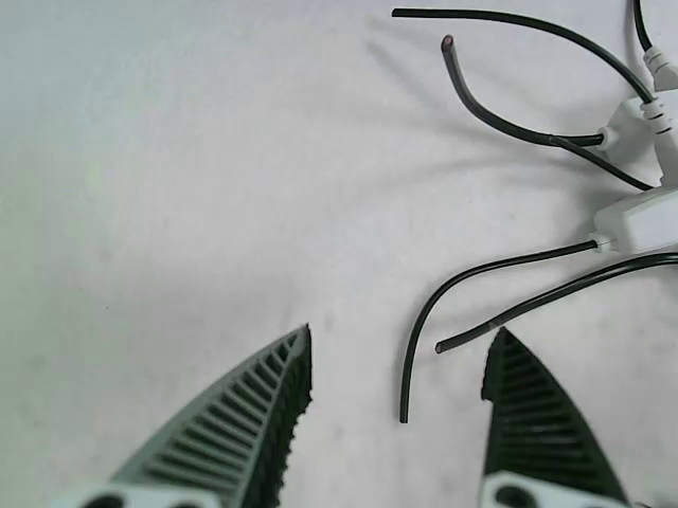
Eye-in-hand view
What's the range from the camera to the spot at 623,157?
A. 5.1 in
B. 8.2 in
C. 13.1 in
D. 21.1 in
B. 8.2 in
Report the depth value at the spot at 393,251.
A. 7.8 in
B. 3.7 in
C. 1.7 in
A. 7.8 in
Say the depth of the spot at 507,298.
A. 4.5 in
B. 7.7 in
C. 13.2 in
B. 7.7 in
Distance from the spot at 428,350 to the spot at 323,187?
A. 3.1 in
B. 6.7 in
A. 3.1 in
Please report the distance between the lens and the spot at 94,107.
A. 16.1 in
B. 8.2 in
B. 8.2 in
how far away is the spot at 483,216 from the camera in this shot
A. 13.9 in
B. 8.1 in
B. 8.1 in
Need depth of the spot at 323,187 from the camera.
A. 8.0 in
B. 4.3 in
A. 8.0 in
